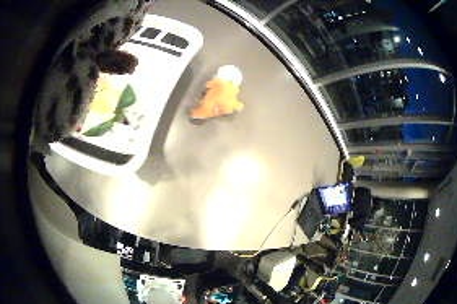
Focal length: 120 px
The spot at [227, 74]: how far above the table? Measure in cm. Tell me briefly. Its height is 8.5 cm.
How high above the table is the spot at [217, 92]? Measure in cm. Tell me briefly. It's 8.2 cm up.
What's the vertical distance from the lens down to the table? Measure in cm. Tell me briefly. The camera is at 35.9 cm.
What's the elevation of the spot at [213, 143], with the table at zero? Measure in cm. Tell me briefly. Its height is 0.0 cm.
